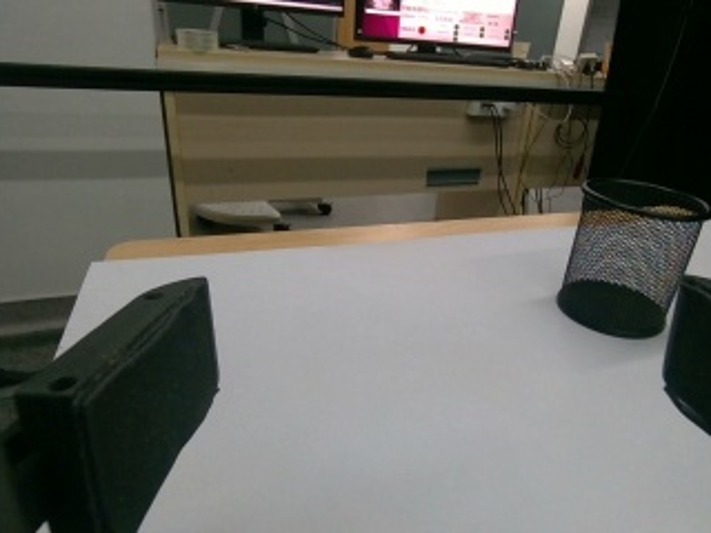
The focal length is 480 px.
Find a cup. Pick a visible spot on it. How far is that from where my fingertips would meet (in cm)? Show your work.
Where the fingertips would meet: pixel (428, 298), depth ≈ 11.4 cm
Cup: pixel (632, 258), depth ≈ 33.6 cm
Ahead = object depth − fingertip depth = 33.6 − 11.4 = 22.2 cm
Right of the fingertips ≈ 16.1 cm
Down from the fingertips ≈ -1.3 cm
Distance = √(ahead² + right² + down²) = √(22.2² + 16.1² + (-1.3)²) = 27.5 cm
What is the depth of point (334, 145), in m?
1.496
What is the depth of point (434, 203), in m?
2.529
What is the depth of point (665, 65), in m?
1.365
